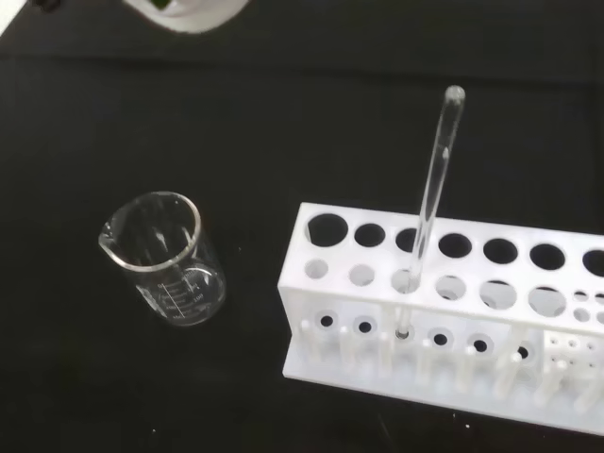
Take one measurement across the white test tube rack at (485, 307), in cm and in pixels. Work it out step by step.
Actual size ~ 13.1 cm
Edge pixels: (436, 403), (456, 220)
Size in pixels = sqrt((456 - 436)**2 + (403 - 220)**2) = 184 px
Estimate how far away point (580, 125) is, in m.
0.549
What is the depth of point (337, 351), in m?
0.432
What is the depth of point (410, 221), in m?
0.398
